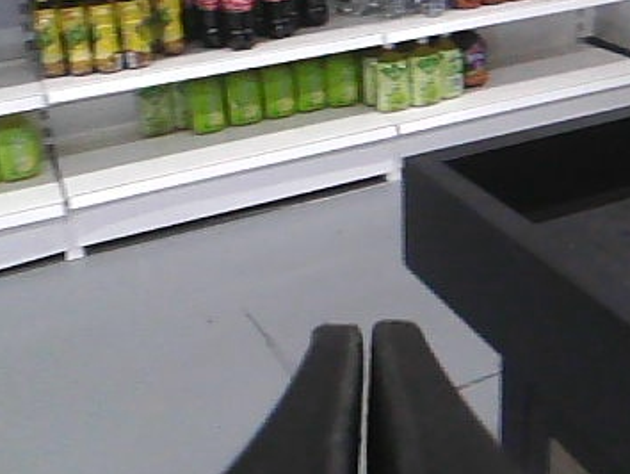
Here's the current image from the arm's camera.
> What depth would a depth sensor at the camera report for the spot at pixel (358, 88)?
around 8.6 feet
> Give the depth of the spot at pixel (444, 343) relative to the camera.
around 5.9 feet
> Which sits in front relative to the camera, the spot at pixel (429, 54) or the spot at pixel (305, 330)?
the spot at pixel (305, 330)
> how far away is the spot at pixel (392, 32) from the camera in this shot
around 7.9 feet
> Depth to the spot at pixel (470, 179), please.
around 2.3 feet
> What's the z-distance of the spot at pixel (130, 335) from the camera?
around 6.4 feet
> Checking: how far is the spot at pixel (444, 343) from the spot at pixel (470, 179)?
around 3.7 feet
